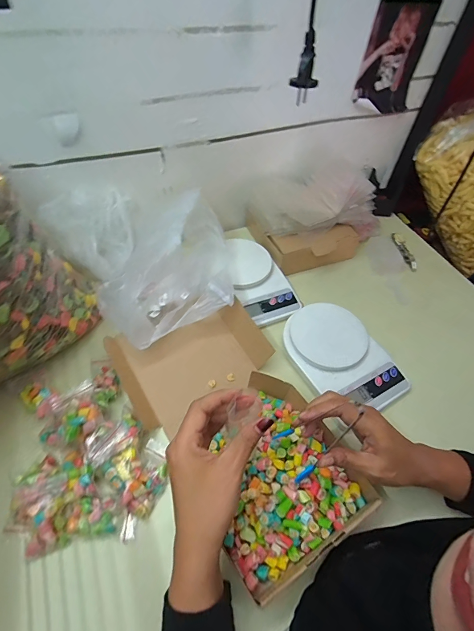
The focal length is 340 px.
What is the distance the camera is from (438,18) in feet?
1.76

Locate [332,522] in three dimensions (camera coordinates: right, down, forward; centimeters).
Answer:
(10.3, 22.3, 37.1)

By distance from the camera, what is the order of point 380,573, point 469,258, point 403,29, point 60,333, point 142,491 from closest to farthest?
1. point 380,573
2. point 142,491
3. point 60,333
4. point 403,29
5. point 469,258

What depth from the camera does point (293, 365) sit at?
503 mm

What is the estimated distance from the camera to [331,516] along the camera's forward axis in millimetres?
374

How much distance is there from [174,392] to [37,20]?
456 millimetres

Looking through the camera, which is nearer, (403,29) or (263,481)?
(263,481)

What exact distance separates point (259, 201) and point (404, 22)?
33.2 cm

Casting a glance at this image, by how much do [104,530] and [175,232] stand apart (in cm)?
36.6

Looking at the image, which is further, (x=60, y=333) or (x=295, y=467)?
(x=60, y=333)

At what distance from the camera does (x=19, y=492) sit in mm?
371

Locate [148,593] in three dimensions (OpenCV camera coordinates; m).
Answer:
(-0.091, 0.284, 0.352)

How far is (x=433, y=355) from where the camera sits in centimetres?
61.6

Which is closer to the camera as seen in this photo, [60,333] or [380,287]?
[60,333]

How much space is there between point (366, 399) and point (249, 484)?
7.82 inches

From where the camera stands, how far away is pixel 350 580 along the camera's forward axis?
0.28 metres

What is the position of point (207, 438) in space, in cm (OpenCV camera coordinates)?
(-3.0, 12.6, 35.2)

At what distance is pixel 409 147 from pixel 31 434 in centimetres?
79.9

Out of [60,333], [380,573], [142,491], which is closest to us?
[380,573]

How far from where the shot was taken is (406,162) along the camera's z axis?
704 millimetres

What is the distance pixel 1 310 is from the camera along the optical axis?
35.3 centimetres

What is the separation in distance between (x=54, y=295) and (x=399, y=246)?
1.996 ft

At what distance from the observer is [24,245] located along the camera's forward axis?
378mm
